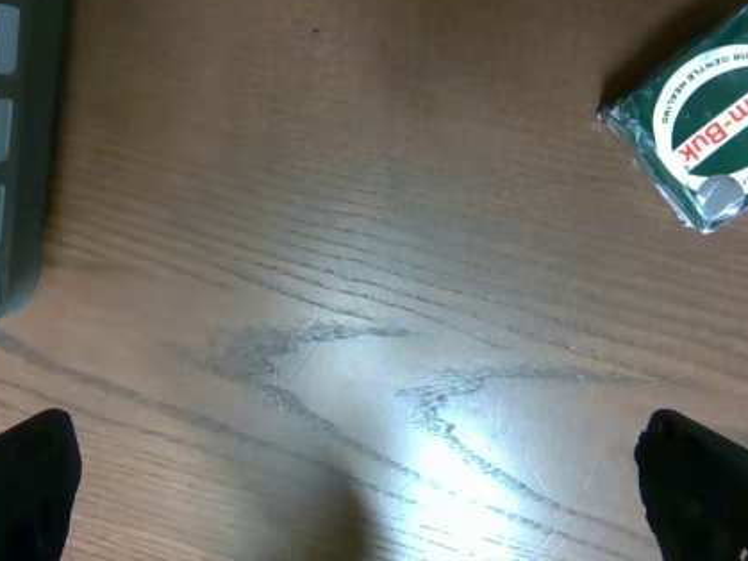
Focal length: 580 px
distance left right from fingers to the green round-label Zam-Buk tin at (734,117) in centimetres?
Around 14.3 centimeters right.
Along the approach vector, what's the offset from the TCP to the green round-label Zam-Buk tin in centimetres?
14.3 centimeters or so.
In the wrist camera image, does the gripper need to move up or down to point straight at the green round-label Zam-Buk tin?
Head up to aim at the green round-label Zam-Buk tin.
